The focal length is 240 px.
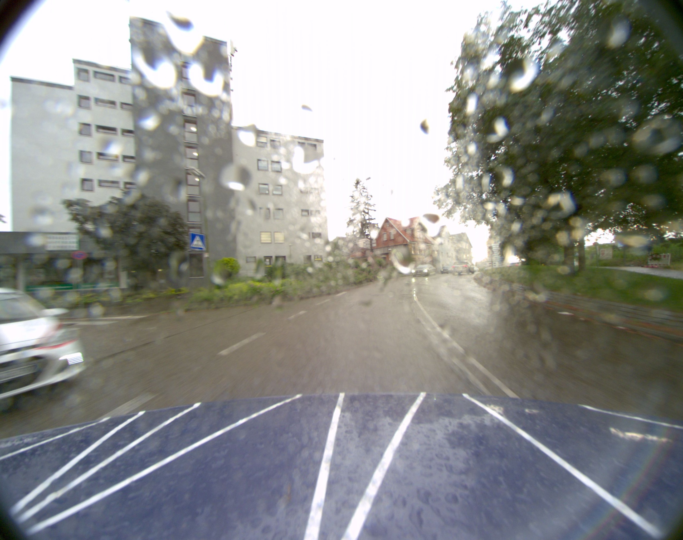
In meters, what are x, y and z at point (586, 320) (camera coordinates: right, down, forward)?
(6.41, 1.26, 6.32)

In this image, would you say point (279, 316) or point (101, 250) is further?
point (101, 250)

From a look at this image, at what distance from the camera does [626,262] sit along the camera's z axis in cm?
2448

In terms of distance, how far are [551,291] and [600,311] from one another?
2762 millimetres

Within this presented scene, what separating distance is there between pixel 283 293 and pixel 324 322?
5111 mm

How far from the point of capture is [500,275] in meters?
15.5

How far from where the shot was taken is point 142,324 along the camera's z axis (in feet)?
27.6

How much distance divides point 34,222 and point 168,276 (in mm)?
12620

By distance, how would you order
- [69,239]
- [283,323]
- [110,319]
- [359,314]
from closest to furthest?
[283,323], [359,314], [110,319], [69,239]

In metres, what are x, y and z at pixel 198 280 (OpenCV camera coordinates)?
(-14.44, 0.81, 24.01)

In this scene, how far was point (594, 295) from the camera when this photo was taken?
7288mm

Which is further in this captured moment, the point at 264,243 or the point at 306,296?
the point at 264,243

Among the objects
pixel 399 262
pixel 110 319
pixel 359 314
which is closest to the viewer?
pixel 359 314

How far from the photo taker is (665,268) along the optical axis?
60.7 ft

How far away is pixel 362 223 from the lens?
60.1m

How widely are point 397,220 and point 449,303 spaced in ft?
124

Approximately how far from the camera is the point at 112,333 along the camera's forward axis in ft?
24.0

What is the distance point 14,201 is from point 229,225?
18.1m

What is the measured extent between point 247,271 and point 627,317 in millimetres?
26709

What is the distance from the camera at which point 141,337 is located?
6557mm

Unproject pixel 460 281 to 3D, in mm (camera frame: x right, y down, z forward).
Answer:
(8867, 696, 18007)

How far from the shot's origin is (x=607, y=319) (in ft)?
19.6
